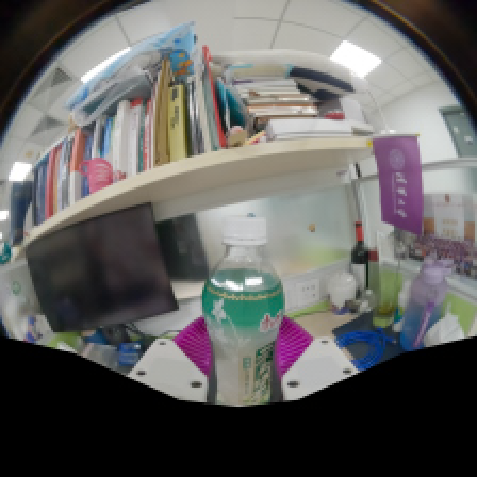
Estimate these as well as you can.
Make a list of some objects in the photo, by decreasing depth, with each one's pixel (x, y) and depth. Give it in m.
1. dark wine bottle: [358, 254]; 0.508 m
2. yellow book: [177, 122]; 0.321 m
3. blue cable: [377, 339]; 0.317 m
4. white book: [137, 107]; 0.304 m
5. white book: [256, 84]; 0.292 m
6. white book: [122, 124]; 0.285 m
7. white book: [307, 126]; 0.277 m
8. pink mesh basket: [99, 173]; 0.274 m

